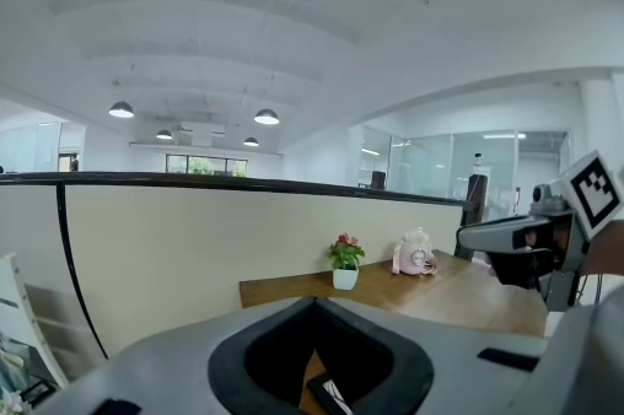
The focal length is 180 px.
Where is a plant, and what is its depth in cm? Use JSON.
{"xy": [345, 253], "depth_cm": 48.4}
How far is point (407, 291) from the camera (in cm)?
49.7
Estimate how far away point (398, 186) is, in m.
4.161
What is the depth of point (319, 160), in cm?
411.6
